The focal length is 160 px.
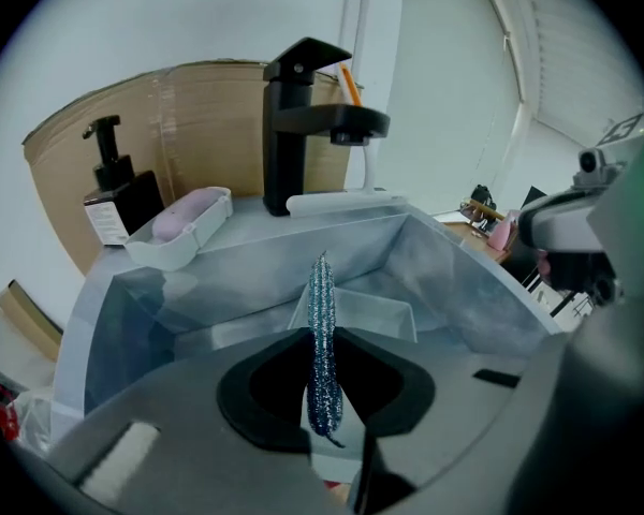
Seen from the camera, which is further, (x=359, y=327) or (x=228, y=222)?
(x=359, y=327)

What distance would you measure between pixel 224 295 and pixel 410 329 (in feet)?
0.837

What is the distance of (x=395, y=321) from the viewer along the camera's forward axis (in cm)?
23.5

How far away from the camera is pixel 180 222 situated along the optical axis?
0.114 metres

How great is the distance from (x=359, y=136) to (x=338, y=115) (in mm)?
18

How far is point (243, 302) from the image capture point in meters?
0.198

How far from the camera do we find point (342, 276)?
279 mm

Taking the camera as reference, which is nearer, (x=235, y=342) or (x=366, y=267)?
(x=235, y=342)

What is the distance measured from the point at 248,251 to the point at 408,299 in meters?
0.282

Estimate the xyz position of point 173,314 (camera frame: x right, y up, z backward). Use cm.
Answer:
(-18.1, -7.3, -15.1)

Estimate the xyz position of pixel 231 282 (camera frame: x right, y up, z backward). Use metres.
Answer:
(-0.102, -0.029, -0.168)

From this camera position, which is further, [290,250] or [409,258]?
[409,258]

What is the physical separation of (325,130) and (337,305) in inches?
9.22

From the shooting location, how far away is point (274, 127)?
0.121 metres

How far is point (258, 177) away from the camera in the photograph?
0.736 ft

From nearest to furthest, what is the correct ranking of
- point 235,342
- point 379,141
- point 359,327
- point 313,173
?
point 235,342 → point 359,327 → point 313,173 → point 379,141

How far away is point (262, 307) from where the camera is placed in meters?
0.226

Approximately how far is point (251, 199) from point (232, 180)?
0.044 m

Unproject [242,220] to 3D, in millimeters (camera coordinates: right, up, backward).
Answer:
(-94, 43, -174)

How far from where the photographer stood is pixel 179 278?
130 mm

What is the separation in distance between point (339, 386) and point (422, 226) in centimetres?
25.8

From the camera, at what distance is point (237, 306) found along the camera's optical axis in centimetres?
19.8

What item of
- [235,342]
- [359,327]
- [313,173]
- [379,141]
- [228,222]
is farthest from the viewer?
[379,141]
